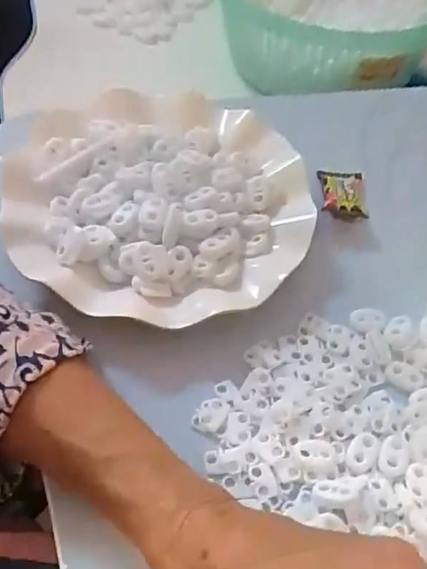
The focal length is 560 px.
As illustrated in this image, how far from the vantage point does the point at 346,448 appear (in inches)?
11.07

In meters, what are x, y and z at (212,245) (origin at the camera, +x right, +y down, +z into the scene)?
(-0.001, -0.021, 0.330)

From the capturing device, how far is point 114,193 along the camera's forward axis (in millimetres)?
353

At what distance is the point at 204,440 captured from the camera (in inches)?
11.14

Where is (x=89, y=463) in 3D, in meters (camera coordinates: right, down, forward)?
(-0.051, 0.074, 0.224)

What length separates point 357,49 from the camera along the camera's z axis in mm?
498

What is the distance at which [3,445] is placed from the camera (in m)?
0.24

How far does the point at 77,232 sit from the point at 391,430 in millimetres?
206

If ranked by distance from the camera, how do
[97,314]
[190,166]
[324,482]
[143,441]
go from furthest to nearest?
1. [190,166]
2. [97,314]
3. [324,482]
4. [143,441]

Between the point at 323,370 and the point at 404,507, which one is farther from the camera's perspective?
the point at 323,370

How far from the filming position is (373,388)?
30.8 centimetres

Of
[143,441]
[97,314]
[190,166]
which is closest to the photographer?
[143,441]

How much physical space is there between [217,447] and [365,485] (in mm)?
77

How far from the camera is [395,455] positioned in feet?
0.90

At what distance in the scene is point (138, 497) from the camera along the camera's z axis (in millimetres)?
210

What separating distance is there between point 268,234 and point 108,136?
0.12 meters

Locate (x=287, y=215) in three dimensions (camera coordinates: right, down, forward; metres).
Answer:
(0.047, -0.042, 0.361)

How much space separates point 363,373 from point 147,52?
496mm

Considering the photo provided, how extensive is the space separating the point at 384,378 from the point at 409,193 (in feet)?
0.52

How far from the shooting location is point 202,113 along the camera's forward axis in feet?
1.30

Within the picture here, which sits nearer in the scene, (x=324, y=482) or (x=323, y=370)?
(x=324, y=482)

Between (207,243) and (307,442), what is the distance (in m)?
0.13

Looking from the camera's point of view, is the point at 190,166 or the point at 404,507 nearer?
the point at 404,507
